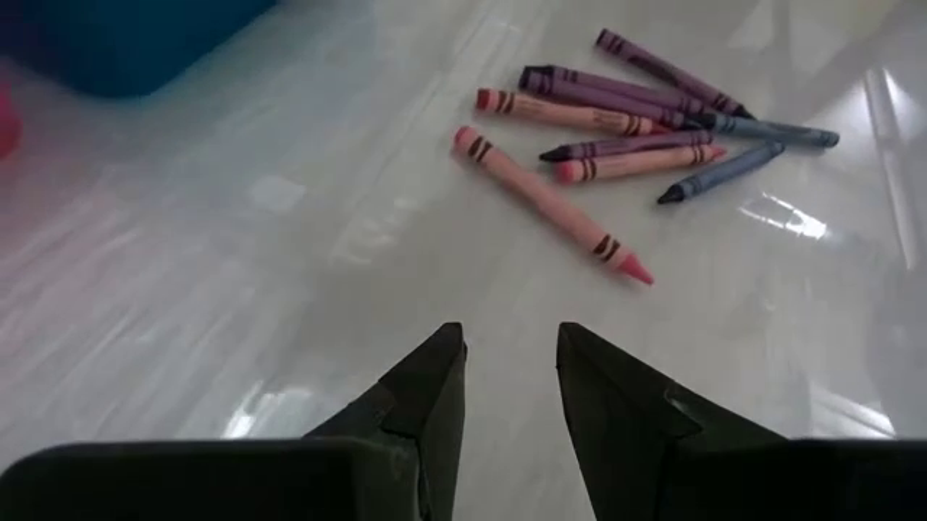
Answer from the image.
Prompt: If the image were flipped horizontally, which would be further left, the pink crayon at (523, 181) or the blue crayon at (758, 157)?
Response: The blue crayon.

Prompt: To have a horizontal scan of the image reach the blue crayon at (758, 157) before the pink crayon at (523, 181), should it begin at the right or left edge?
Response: Right.

